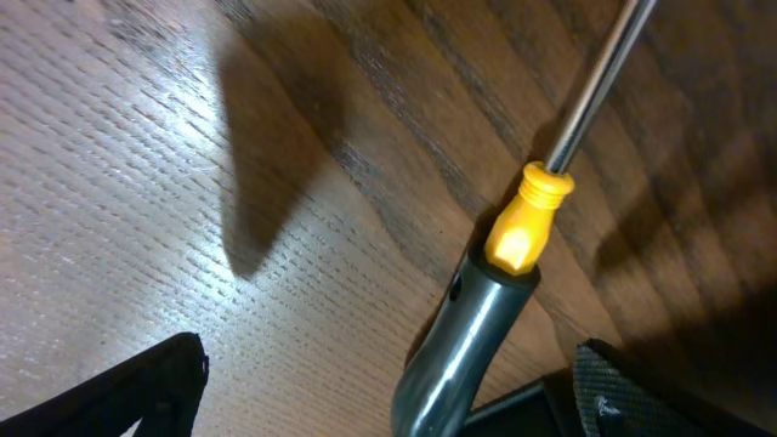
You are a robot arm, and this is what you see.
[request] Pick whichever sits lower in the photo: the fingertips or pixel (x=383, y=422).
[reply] pixel (x=383, y=422)
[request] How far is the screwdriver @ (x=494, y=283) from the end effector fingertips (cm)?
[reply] 3.1
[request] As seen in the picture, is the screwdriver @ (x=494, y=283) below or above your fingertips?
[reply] above
